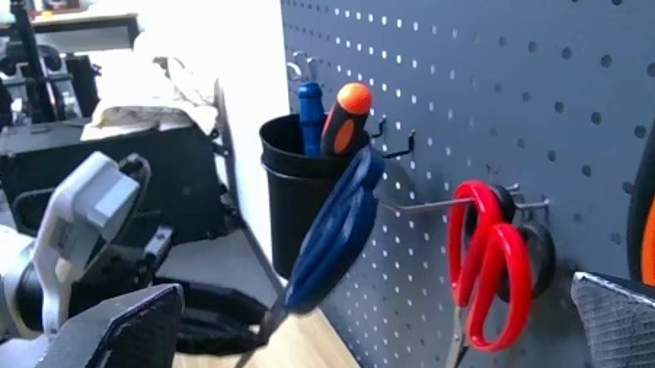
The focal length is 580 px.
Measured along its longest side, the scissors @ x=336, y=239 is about 82 mm.
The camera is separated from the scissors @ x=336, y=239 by 246 mm.
